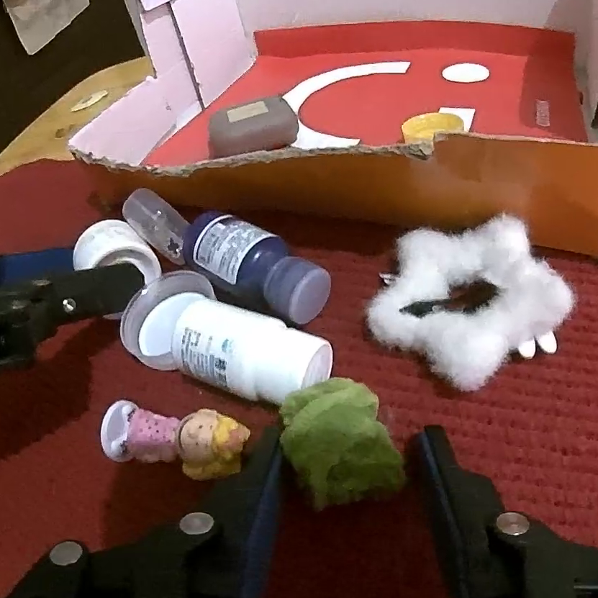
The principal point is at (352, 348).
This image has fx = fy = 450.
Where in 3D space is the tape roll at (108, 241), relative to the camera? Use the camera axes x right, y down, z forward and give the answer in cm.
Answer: [-9.8, -3.4, 15.8]
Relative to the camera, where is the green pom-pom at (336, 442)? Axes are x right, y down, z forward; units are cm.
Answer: [-0.4, 2.8, 10.4]
